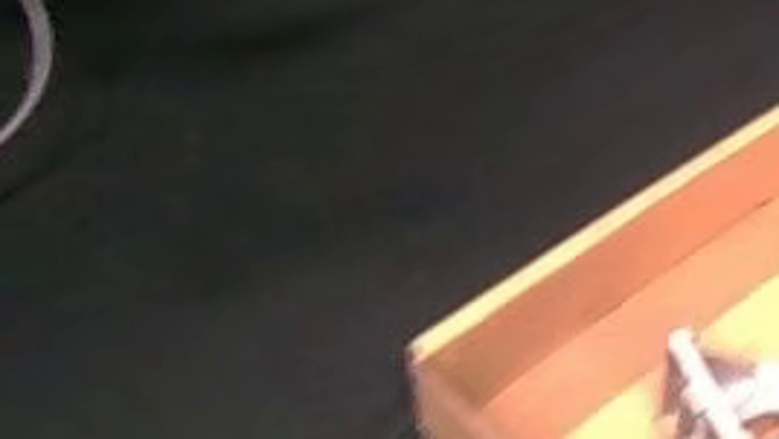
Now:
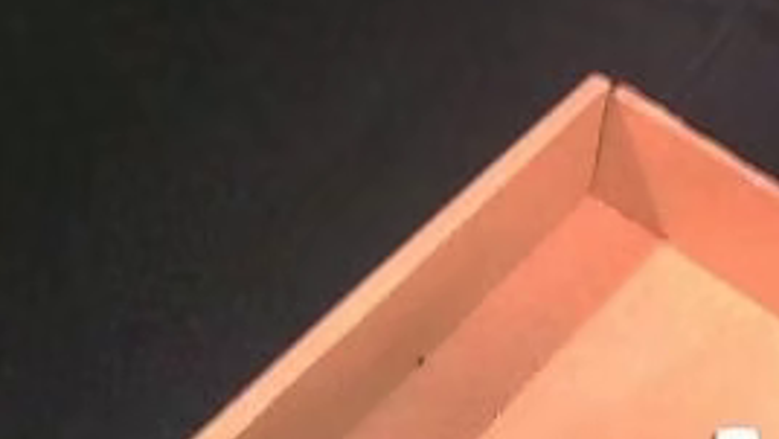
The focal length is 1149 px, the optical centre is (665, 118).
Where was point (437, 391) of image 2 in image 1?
[778, 221]
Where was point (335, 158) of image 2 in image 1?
[715, 68]
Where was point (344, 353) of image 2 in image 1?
[733, 166]
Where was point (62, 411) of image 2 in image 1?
[538, 189]
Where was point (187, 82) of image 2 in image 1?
[618, 6]
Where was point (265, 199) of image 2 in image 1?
[668, 86]
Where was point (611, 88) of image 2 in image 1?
out of view
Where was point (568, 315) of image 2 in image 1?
out of view
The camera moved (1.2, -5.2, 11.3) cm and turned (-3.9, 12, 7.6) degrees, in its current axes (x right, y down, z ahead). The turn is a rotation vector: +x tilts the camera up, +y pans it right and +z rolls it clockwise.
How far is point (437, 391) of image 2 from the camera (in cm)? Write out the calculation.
Match in image 1: (778, 221)
Lens distortion: small
Corrected for the turn = (778, 221) rotated by (3.9, -12, -7.6) degrees = (545, 143)
Parallax in y = 143 − 391 = -248 px
Pixels from centre = 143 − 118 = 25 px
Depth = (focal length × move down − pixels from centre × move ahead) / parallax = (1149 × (-5.2) − 25 × 11.3) / (-248) = (-5974.8 − 282.5) / (-248) = -6257.3 / (-248) = 25.2 cm
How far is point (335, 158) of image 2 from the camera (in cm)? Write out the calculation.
Match in image 1: (715, 68)
Lens distortion: small
Corrected for the turn = (715, 68) rotated by (3.9, -12, -7.6) degrees = (460, -2)
Parallax in y = -2 − 158 = -160 px
Pixels from centre = -2 − 118 = -120 px
Depth = (focal length × move down − pixels from centre × move ahead) / parallax = (1149 × (-5.2) − (-120) × 11.3) / (-160) = (-5974.8 − (-1356)) / (-160) = -4618.8 / (-160) = 28.9 cm
